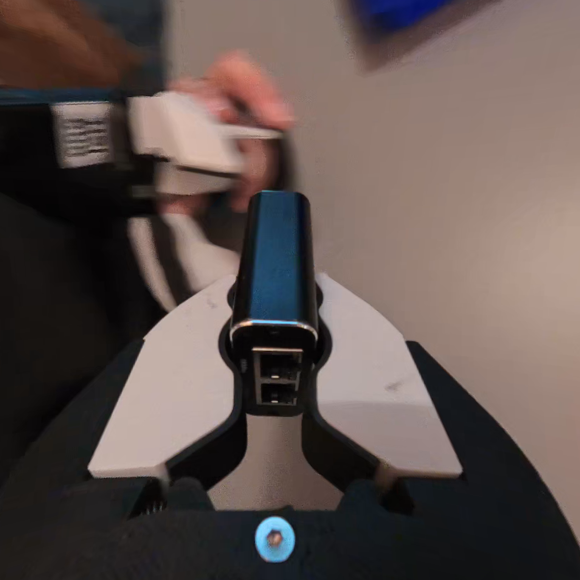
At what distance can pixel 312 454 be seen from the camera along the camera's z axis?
7.5 centimetres

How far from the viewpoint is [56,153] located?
208 millimetres

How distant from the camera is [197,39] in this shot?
0.389 m

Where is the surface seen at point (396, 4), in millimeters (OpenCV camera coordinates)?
(72, -194, 245)

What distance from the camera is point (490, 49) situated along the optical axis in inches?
9.31

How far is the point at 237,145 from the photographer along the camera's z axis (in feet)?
0.694

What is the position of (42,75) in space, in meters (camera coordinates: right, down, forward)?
(-0.514, -0.441, 0.702)

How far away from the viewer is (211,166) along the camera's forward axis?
0.133 metres

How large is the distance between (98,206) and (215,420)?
27.5cm

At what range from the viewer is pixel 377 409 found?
75 mm

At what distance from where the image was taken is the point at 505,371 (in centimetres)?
19.8

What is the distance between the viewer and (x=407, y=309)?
228 millimetres

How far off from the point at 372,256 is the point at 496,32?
0.540ft

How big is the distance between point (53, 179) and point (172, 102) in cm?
12.1

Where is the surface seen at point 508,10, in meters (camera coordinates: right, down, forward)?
(0.141, -0.180, 0.236)

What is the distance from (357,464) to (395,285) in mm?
181
